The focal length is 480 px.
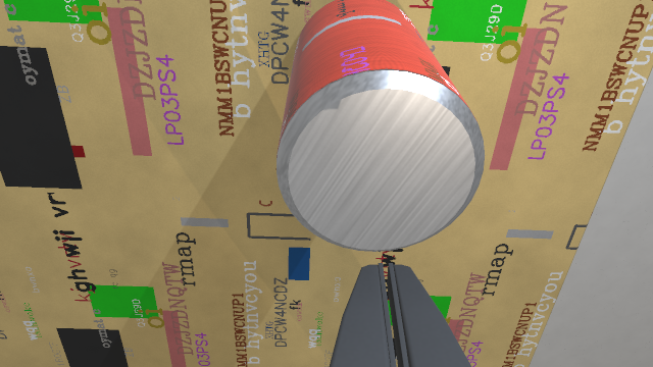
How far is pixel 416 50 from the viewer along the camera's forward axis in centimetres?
16.2

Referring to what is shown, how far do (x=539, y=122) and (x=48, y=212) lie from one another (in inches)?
11.97

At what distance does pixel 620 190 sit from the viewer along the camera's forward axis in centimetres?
142.0

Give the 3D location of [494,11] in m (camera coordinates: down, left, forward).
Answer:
(-0.086, -0.084, 0.240)

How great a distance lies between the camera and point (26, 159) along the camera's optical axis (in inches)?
11.15

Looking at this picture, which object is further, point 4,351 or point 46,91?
point 4,351

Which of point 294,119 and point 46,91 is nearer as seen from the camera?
point 294,119

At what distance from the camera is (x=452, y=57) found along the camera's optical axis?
253 mm

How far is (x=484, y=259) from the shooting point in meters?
0.325

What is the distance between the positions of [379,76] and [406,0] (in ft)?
0.401

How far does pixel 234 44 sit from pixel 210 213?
110 mm

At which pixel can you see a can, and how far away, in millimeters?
[373,132], 141 millimeters

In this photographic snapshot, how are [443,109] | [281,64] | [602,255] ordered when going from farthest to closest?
[602,255]
[281,64]
[443,109]

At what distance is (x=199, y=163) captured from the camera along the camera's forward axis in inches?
11.23

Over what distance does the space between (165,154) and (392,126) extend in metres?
0.182

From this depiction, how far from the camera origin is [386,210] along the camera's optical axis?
155mm

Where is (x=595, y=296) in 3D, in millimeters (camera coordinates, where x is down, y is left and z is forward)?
(388, -926, 1647)

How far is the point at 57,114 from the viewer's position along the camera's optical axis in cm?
26.8
